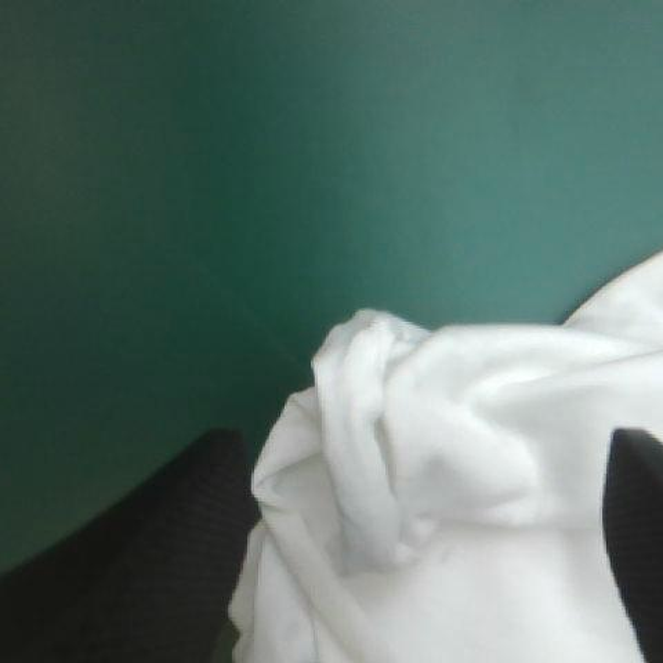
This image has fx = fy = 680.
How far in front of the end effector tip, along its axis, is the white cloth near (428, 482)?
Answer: 0.066m
